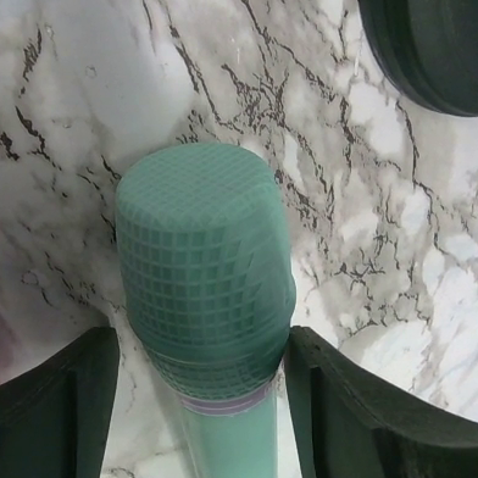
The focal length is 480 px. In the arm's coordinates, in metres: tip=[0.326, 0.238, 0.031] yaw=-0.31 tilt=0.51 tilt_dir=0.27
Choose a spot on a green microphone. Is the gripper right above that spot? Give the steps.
Green microphone: at (207, 345)
Where the gripper would land: (200, 336)
Gap right in the image: about -0.009 m
Gap up in the image: about 0.022 m
Image right, in the arm's axes = (cos(yaw), sin(yaw)) = (cos(-0.31), sin(-0.31)) = (0.952, -0.305)
Image up, in the arm's axes = (-sin(yaw), cos(yaw)) = (0.305, 0.952)
Move = gap right * image right + gap up * image up = -0.009 * (0.952, -0.305) + 0.022 * (0.305, 0.952) = (-0.002, 0.024) m
Goal = tip + move = (0.326, 0.238) + (-0.002, 0.024) = (0.324, 0.262) m
Distance to move = sqrt((-0.002)^2 + 0.024^2) = 0.024 m
Lined up (within 0.02 m)? 0.024 >= 0.02, so no
